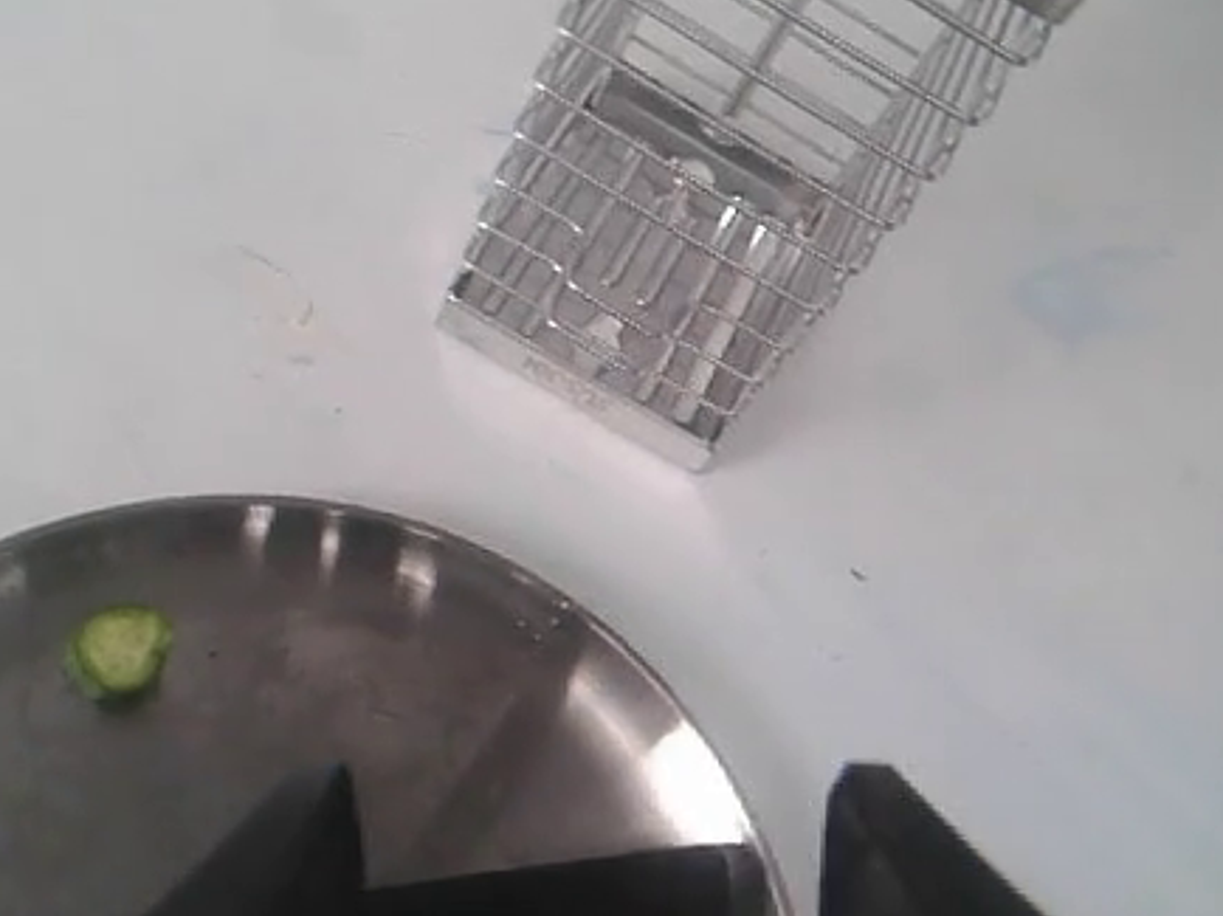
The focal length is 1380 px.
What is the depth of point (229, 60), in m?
0.470
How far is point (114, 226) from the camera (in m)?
0.410
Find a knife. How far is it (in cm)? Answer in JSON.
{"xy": [643, 906], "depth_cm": 33.2}
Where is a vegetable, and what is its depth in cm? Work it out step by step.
Position in the image: (116, 655)
Edge pixels: (66, 655), (164, 655)
Apparent span = 164 - 66 = 98 px
Real span ≈ 2.2 cm
Depth = focal length · real span / apparent span = 1380 · 2.2 / 98 = 31.0 cm
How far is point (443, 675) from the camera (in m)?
0.359
